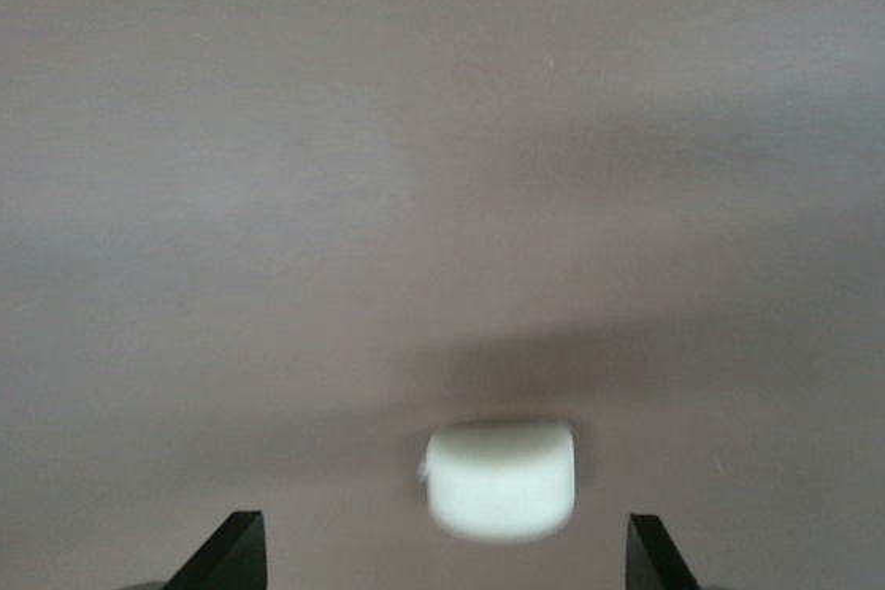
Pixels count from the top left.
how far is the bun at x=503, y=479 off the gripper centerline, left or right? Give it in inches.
right by 0.7 in
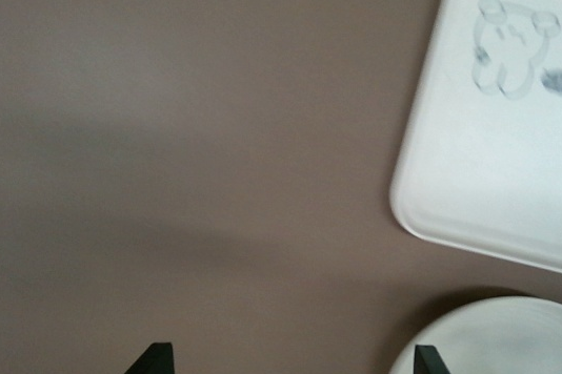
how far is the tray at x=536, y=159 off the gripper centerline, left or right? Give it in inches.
right by 6.8 in
